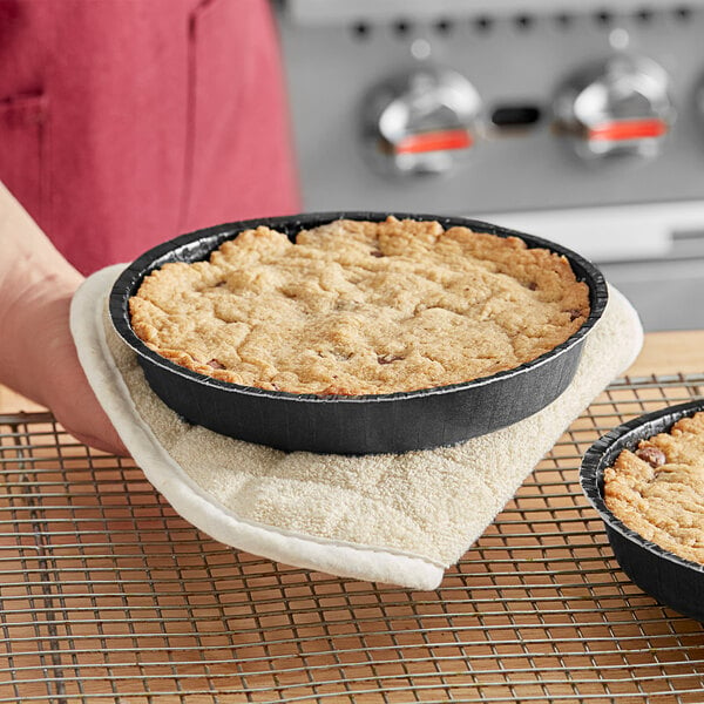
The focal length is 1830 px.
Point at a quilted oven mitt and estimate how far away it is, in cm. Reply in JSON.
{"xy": [334, 491], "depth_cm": 64.8}
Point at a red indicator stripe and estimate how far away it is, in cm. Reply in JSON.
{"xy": [628, 129], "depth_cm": 119.4}
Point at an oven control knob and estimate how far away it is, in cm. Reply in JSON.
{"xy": [616, 108], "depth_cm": 117.7}
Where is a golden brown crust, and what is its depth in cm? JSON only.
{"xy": [359, 309], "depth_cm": 72.7}
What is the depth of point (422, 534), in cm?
63.3
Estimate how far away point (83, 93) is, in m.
1.02
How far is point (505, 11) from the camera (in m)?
1.14
